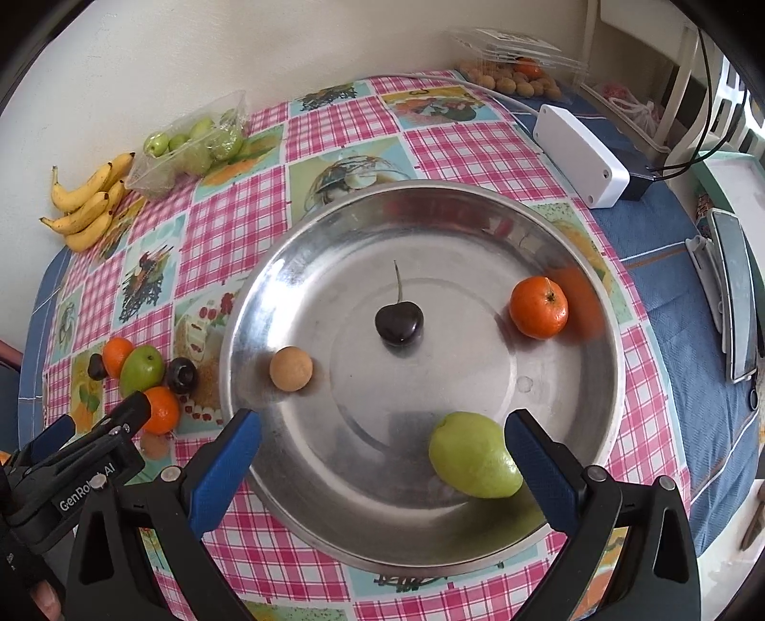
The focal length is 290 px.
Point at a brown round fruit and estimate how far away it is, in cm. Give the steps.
Pixel: (290, 367)
Edge pixels: (275, 353), (305, 384)
Apparent size = √((305 − 275)² + (384 − 353)²) = 43 px
Actual size ≈ 2.6 cm
Depth = focal length × actual size ÷ apparent size = 290 × 2.6 ÷ 43 = 17.5 cm
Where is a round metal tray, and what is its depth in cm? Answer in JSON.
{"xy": [341, 466], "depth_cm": 16.0}
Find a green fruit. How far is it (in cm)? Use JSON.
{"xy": [468, 454], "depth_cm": 12.3}
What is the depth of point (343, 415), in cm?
17.1
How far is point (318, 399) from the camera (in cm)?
17.7
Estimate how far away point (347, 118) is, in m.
0.283
